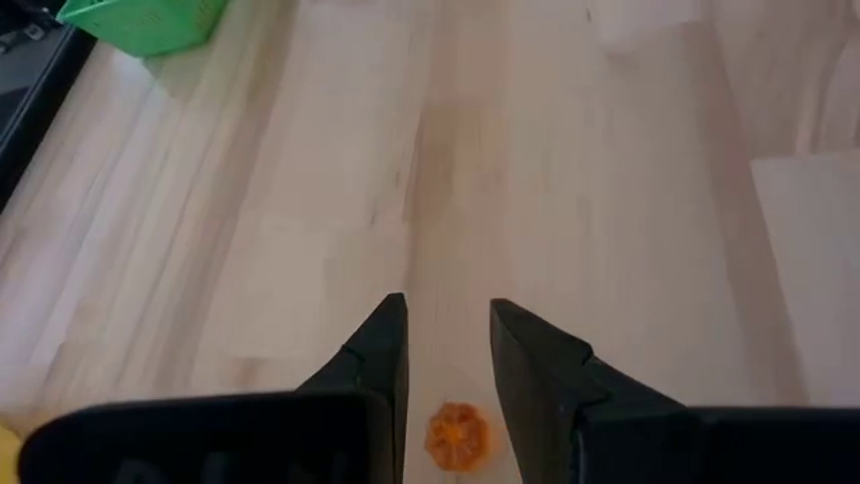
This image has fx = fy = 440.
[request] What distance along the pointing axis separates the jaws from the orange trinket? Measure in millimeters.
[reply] 25
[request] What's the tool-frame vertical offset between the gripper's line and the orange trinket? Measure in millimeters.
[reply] down by 61
